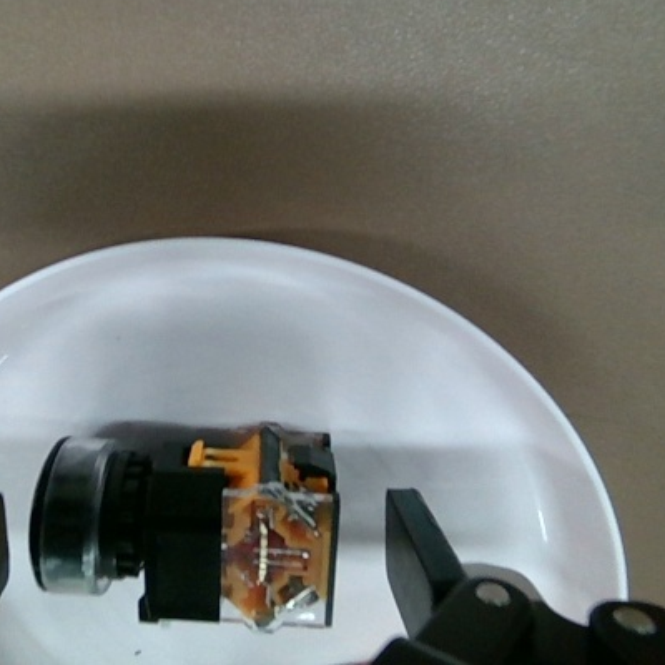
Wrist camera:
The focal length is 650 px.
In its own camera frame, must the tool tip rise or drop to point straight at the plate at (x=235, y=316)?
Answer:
In the camera picture, the jaws need to travel toward the plate at (x=235, y=316) by going up.
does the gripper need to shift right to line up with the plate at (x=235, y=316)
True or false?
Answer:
True.
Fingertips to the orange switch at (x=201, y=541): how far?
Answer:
The straight-line distance between the gripper tips and the orange switch at (x=201, y=541) is 2 centimetres.
